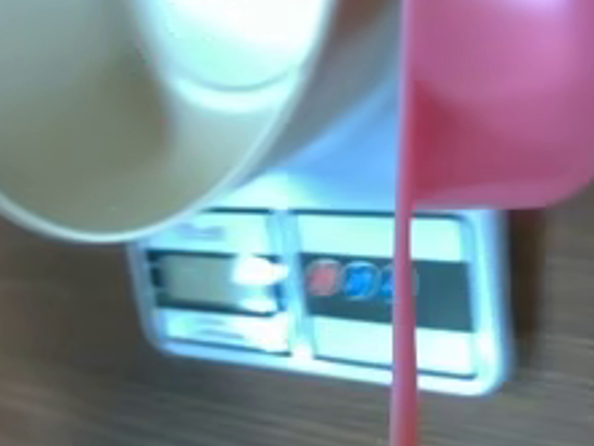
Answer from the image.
Which one is more distant from the lens: pixel (184, 184) or pixel (512, 1)? Return JSON.

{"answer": "pixel (184, 184)"}

Okay, pixel (587, 353) versus pixel (305, 307): which one's closer to the camera? Return JSON.

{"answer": "pixel (587, 353)"}

distance camera pixel (294, 382)
In centimeters, please. Return JSON.

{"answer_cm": 34.0}

pixel (272, 135) further than 33 cm from cam
Return JSON.

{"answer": false}

Estimate the camera's range to pixel (447, 213). In centimeters, please. Return JSON.

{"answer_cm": 26.4}

